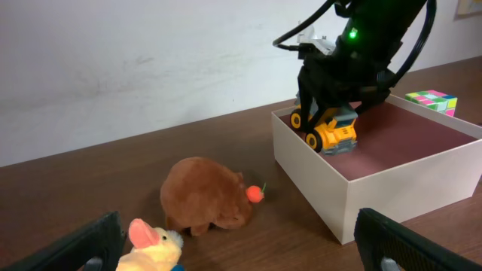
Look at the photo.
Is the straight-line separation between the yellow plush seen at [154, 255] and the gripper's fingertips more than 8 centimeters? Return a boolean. true
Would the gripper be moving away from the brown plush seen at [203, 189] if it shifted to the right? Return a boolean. true
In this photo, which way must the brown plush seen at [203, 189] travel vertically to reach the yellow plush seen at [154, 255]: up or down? down
